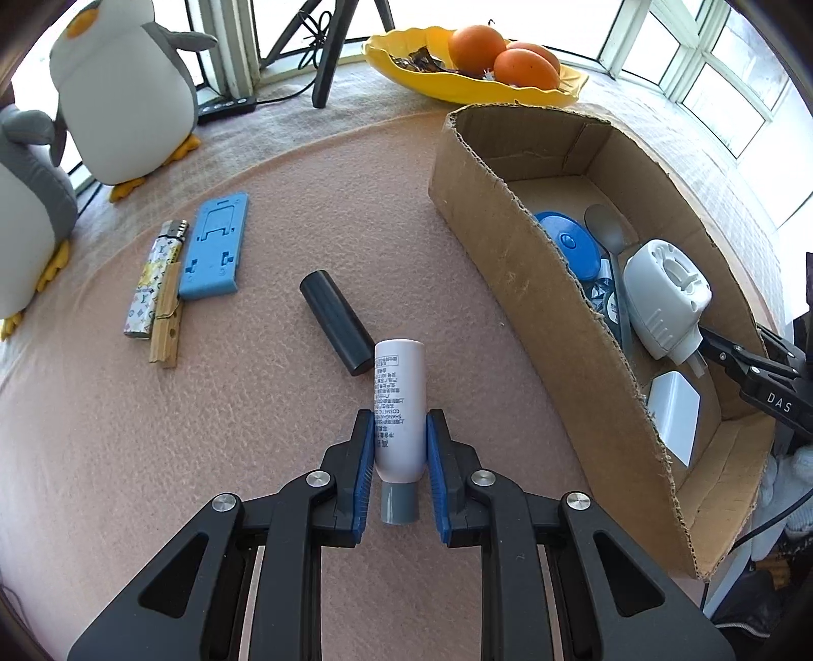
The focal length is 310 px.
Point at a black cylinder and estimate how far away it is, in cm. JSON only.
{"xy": [337, 322], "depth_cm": 13.7}
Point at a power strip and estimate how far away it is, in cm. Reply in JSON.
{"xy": [226, 107], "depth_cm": 21.7}
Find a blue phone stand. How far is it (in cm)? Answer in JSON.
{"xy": [215, 248], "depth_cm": 15.4}
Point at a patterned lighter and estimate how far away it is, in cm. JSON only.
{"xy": [152, 277], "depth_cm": 14.1}
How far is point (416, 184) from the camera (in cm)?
19.0
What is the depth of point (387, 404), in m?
0.115
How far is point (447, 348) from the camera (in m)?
0.150
